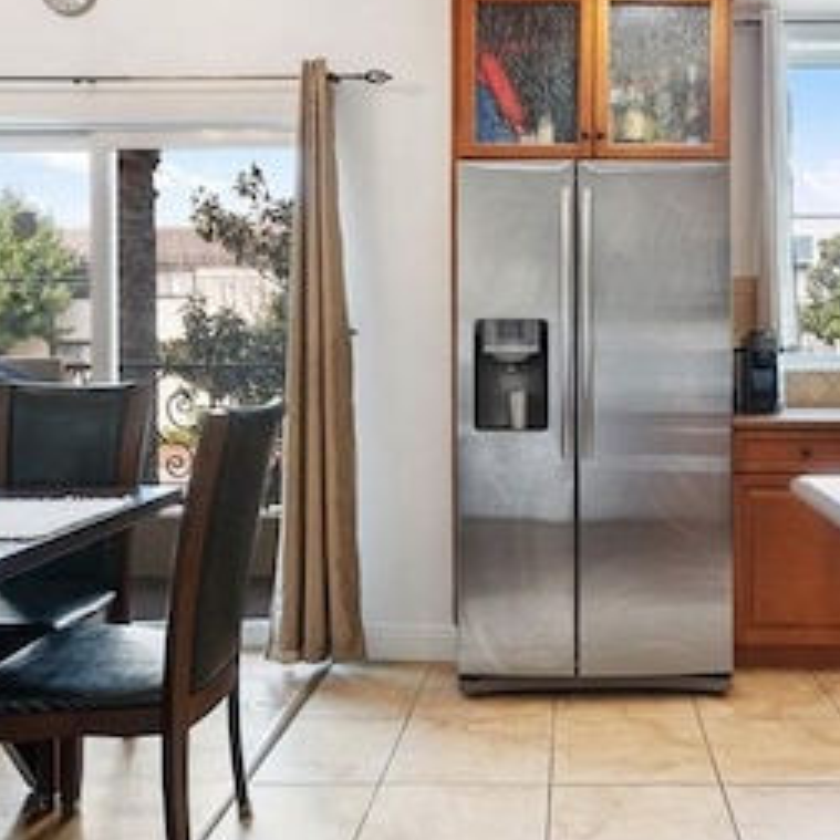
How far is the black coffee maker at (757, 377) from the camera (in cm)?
398.6
